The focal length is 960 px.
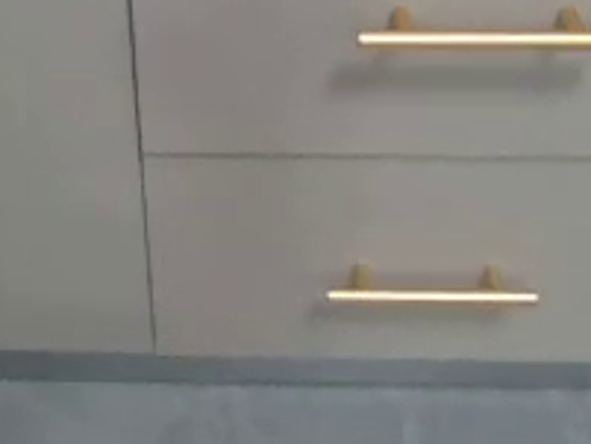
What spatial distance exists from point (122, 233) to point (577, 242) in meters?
0.350

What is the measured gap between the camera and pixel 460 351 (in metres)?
0.847

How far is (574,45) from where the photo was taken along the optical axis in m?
0.601

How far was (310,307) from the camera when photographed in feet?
2.659

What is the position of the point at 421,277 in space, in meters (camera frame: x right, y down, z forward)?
(0.098, 0.044, 0.788)

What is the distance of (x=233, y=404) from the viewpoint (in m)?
0.779

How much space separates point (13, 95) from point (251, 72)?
0.510ft

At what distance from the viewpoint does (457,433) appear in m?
0.782

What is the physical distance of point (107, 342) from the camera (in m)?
0.814

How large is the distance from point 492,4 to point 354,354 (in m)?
0.354

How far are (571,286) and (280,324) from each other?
0.782ft

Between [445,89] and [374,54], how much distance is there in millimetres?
58

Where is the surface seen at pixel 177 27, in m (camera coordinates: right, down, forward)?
(-0.073, -0.119, 0.581)

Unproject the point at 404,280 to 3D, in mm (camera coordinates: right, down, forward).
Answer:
(85, 47, 790)

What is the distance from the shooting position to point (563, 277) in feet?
2.630

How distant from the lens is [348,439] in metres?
0.766

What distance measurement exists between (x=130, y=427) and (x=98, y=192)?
196 millimetres

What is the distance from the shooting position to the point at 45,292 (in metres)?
0.766
